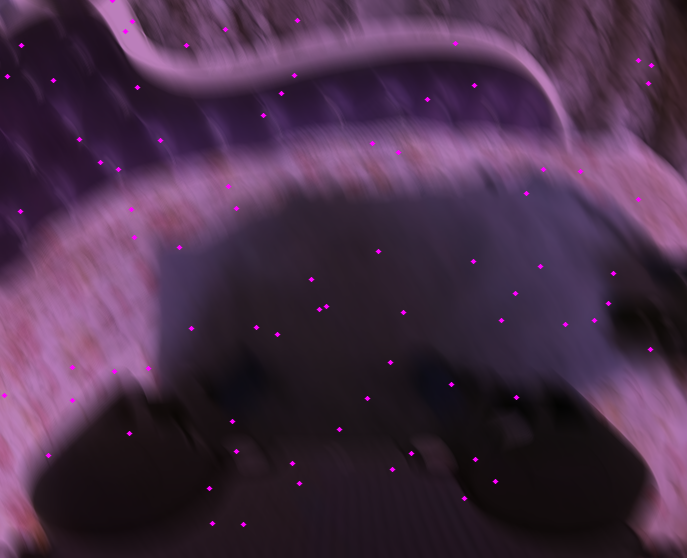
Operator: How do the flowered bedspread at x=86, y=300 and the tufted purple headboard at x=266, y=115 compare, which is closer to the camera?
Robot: The flowered bedspread
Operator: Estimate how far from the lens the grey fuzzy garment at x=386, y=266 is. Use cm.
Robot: 19.9 centimeters
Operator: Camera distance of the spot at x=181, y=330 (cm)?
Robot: 16.6 centimeters
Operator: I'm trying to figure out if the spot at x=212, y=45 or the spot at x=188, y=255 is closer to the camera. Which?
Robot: The spot at x=188, y=255
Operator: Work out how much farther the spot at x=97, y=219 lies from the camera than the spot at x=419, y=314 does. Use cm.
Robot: 16.8 centimeters
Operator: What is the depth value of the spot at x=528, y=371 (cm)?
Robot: 13.4 centimeters
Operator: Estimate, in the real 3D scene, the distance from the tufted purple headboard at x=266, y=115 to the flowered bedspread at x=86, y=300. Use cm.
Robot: 36.8 centimeters
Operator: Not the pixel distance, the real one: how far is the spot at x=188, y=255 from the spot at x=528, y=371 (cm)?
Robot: 22.9 centimeters
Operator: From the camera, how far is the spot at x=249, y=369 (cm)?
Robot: 12.6 centimeters
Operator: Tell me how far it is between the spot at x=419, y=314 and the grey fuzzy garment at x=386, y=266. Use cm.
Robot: 4.3 centimeters
